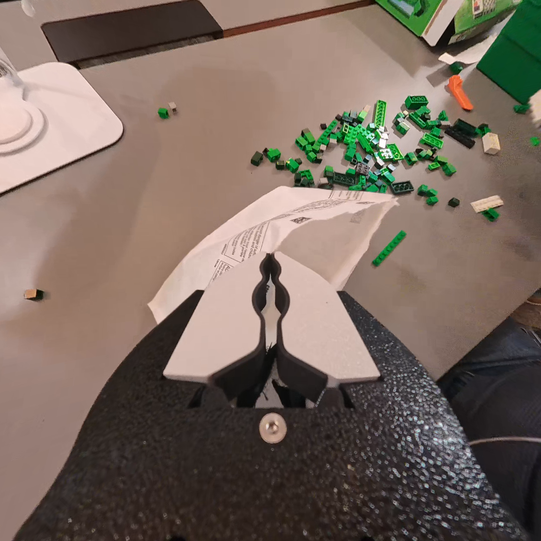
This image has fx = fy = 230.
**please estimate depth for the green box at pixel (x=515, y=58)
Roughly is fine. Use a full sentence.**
The camera's distance to the green box at pixel (x=515, y=58) comes out to 39 cm.

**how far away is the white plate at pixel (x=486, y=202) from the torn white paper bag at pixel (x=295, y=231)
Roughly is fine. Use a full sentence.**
The real-world distance between the torn white paper bag at pixel (x=295, y=231) and the white plate at pixel (x=486, y=202) is approximately 35 cm.

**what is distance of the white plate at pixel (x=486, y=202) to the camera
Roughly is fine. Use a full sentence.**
By my estimate, the white plate at pixel (x=486, y=202) is 32 cm from the camera.

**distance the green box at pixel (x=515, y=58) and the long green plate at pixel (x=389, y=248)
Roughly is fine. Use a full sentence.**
The segment joining the green box at pixel (x=515, y=58) and the long green plate at pixel (x=389, y=248) has a length of 45 cm.

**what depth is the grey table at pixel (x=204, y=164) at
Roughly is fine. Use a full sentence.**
Measured from the camera, the grey table at pixel (x=204, y=164) is 30 cm away.

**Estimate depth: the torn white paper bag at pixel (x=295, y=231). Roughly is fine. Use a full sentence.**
From the lens, the torn white paper bag at pixel (x=295, y=231) is about 15 cm away.

